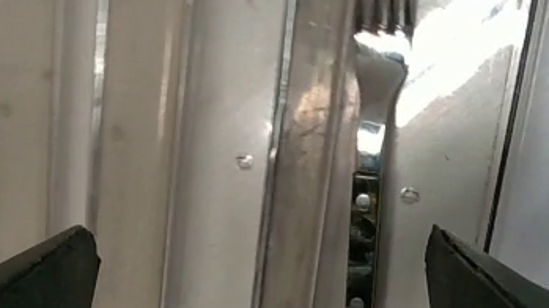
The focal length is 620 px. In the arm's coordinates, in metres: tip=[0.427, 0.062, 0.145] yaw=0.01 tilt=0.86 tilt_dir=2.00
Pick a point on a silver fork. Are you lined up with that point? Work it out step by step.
Silver fork: pixel (365, 167)
Where the gripper would land if it went straight down: (399, 183)
Gap right in the picture: about -0.013 m
Gap up in the picture: about 0.007 m
Picture right, in the arm's axes = (cos(yaw), sin(yaw)) = (cos(0.01), sin(0.01)) = (1.000, 0.010)
Picture up, in the arm's axes = (-sin(yaw), cos(yaw)) = (-0.010, 1.000)
Move = gap right * picture right + gap up * picture up = -0.013 * (1.000, 0.010) + 0.007 * (-0.010, 1.000) = (-0.013, 0.007) m
Goal = tip + move = (0.427, 0.062) + (-0.013, 0.007) = (0.414, 0.069) m
Distance to move = sqrt((-0.013)^2 + 0.007^2) = 0.015 m
Lined up (within 0.02 m)? 0.015 < 0.02, so yes
